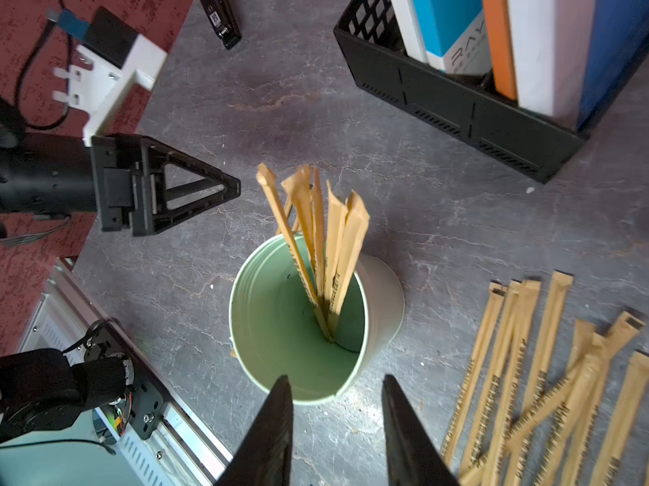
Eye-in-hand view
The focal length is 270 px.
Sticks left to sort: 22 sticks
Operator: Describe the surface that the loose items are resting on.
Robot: A grey, marble-patterned tabletop
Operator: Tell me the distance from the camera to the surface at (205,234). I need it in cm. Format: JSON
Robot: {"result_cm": 44.0}
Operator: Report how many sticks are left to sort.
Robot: There are 22 sticks left to sort.
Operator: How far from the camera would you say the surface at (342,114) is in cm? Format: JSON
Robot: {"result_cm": 37.0}
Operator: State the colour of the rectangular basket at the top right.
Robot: The basket is black.
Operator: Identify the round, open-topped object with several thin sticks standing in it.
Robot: It is a cup-like container.
